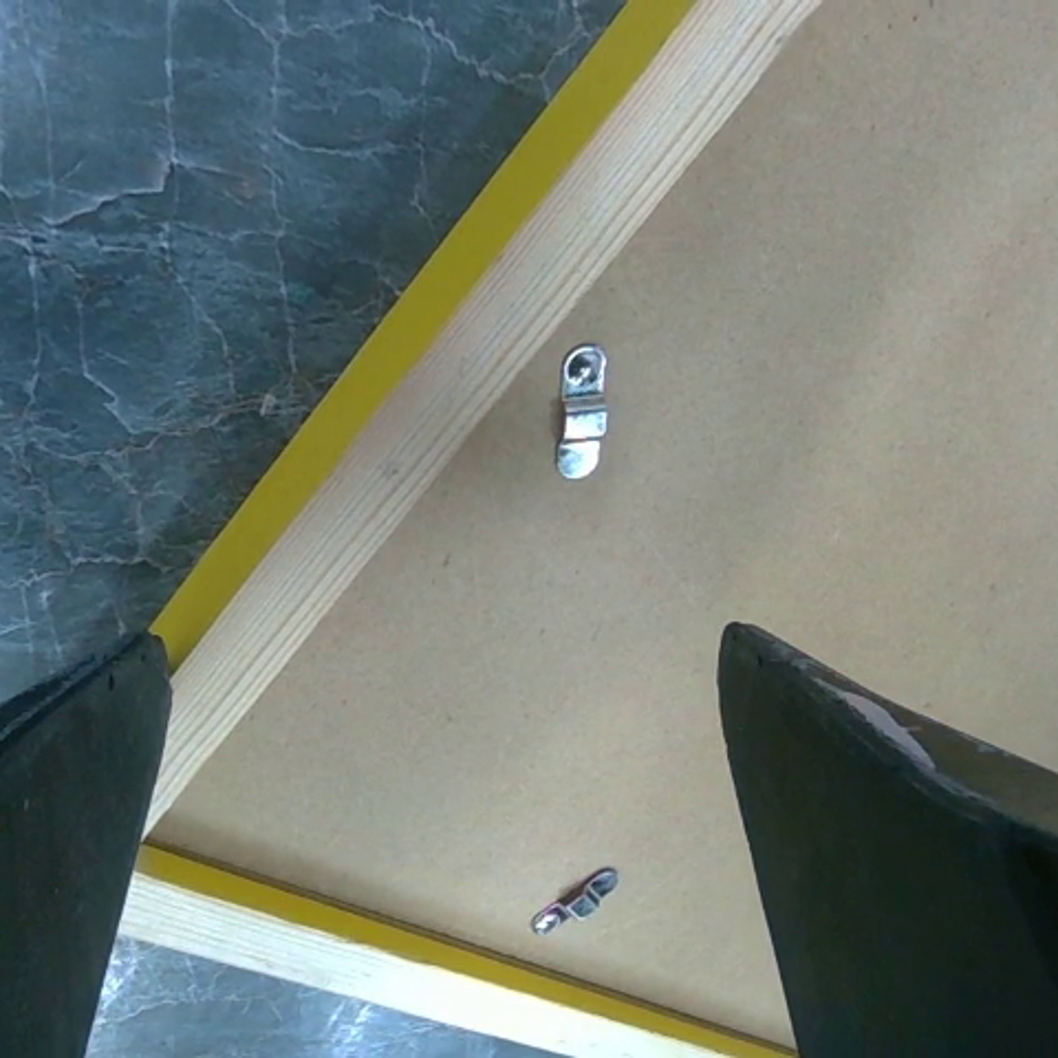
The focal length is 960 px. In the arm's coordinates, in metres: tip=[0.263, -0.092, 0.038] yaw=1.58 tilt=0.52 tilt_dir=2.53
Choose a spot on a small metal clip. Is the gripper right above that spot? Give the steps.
Small metal clip: pixel (583, 373)
Going straight down, the gripper lands at: (397, 579)
Offset right in the picture ≈ 0.033 m
Offset up in the picture ≈ 0.035 m
Picture right, in the arm's axes = (cos(yaw), sin(yaw)) = (cos(1.58), sin(1.58)) = (-0.009, 1.000)
Picture up, in the arm's axes = (-sin(yaw), cos(yaw)) = (-1.000, -0.009)
Move = offset right × picture right + offset up × picture up = 0.033 × (-0.009, 1.000) + 0.035 × (-1.000, -0.009) = (-0.035, 0.033) m
Target = tip + move = (0.263, -0.092) + (-0.035, 0.033) = (0.228, -0.059) m
Distance to move = √((-0.035)² + 0.033²) = 0.048 m
Lined up (within 0.02 m)? 0.048 ≥ 0.02, so no
